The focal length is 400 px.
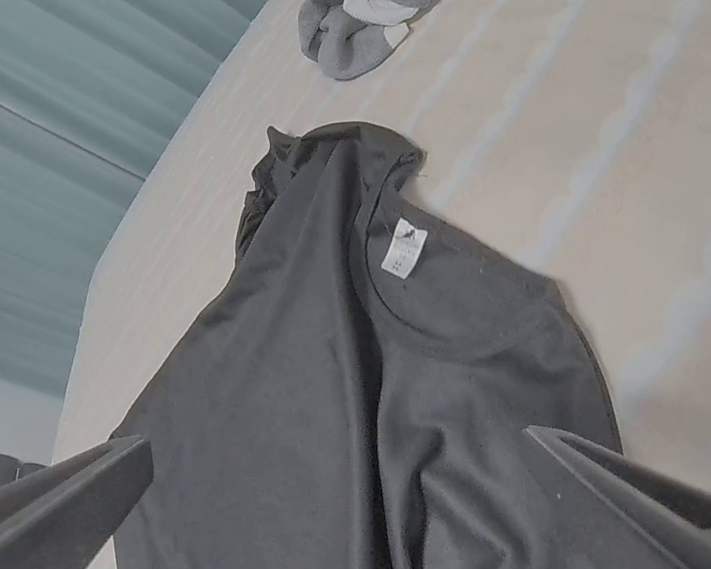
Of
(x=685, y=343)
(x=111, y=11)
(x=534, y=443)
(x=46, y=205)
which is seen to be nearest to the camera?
(x=534, y=443)

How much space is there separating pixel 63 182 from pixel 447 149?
1.756 metres

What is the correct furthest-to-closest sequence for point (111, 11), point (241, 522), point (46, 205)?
point (46, 205) > point (111, 11) > point (241, 522)

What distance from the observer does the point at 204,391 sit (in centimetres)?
36.4

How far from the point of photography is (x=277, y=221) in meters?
0.352

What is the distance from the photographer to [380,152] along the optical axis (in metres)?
0.283

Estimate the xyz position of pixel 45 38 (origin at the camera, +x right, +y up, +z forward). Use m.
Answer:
(-1.121, 0.869, 1.050)

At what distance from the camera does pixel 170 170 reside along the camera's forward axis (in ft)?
3.106

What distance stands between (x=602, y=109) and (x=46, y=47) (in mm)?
1713

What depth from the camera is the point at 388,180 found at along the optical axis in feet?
0.889

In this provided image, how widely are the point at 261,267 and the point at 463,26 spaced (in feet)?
0.899

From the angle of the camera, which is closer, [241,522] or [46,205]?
[241,522]

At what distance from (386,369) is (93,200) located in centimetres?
176.6

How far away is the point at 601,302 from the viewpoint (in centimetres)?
16.2

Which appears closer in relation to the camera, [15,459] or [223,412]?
[223,412]

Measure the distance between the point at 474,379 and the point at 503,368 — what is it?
16mm

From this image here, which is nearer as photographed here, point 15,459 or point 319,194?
point 319,194

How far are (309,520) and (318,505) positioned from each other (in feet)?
0.039

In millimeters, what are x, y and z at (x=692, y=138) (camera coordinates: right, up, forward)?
(156, 62, 147)

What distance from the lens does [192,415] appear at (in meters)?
0.366

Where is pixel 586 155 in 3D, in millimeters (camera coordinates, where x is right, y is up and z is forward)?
(120, 63, 187)

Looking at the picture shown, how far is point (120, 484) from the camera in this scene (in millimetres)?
77

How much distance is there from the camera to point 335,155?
321 mm
